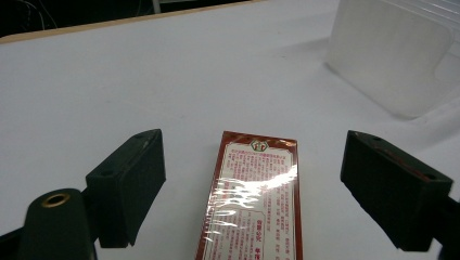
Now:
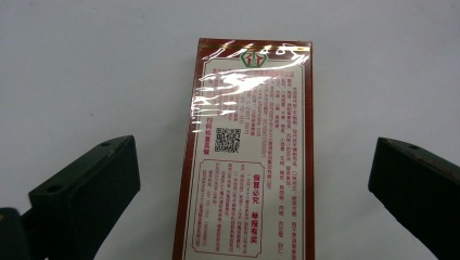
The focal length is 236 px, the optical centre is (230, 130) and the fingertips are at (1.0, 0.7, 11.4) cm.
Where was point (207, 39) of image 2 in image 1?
[229, 132]
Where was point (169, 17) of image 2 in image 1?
[202, 118]
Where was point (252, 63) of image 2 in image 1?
[258, 148]
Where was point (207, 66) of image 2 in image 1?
[228, 147]
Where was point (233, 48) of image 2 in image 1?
[246, 138]
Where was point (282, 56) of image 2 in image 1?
[278, 146]
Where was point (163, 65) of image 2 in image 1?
[193, 148]
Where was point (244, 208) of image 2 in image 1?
[249, 244]
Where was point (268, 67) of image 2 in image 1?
[268, 152]
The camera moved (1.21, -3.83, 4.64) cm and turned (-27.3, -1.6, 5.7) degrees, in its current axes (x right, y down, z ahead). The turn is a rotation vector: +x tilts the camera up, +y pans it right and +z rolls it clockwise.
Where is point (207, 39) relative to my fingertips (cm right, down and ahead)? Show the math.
Same point in image 1: (229, 132)
Lens distortion: small
Corrected for the turn = (229, 132) rotated by (27.3, 1.6, -5.7) degrees = (230, 11)
Shift in y = 11 − 39 = -28 px
Pixels from centre = 11 − 130 = -119 px
Depth = (focal length × move down − pixels from centre × move ahead) ÷ shift = (236 × (-3.83) − (-119) × 4.64) ÷ (-28) = (-903.88 − (-552.16)) ÷ (-28) = -351.72 ÷ (-28) = 12.6 cm
Right of the camera = (x − centre x) × depth ÷ focal length = (207 − 230) × 12.6 ÷ 236 = -1.2 cm
Down from the camera = (y − centre y) × depth ÷ focal length = (39 − 130) × 12.6 ÷ 236 = -4.9 cm
Offset = (right, down, depth) − fingertips = (-1.2, -4.9, 12.6) − (1.0, 0.7, 11.4) = (-2.2, -5.6, 1.2) cm
Between the fingers? no
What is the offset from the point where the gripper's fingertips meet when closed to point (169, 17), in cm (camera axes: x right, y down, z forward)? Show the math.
Same point in image 1: (202, 118)
Lens distortion: small
Corrected for the turn = (202, 118) rotated by (27.3, 1.6, -5.7) degrees = (198, -4)
Shift in x = 198 − 169 = 29 px
Pixels from centre = 198 − 230 = -32 px
Depth = (focal length × move right − pixels from centre × move ahead) ÷ shift = (236 × 1.21 − (-32) × 4.64) ÷ 29 = (285.56 − (-148.48)) ÷ 29 = 434.04 ÷ 29 = 15.0 cm
Right of the camera = (x − centre x) × depth ÷ focal length = (169 − 230) × 15.0 ÷ 236 = -3.9 cm
Down from the camera = (y − centre y) × depth ÷ focal length = (17 − 130) × 15.0 ÷ 236 = -7.2 cm
Offset = (right, down, depth) − fingertips = (-3.9, -7.2, 15.0) − (1.0, 0.7, 11.4) = (-4.9, -7.9, 3.6) cm
Between the fingers? no
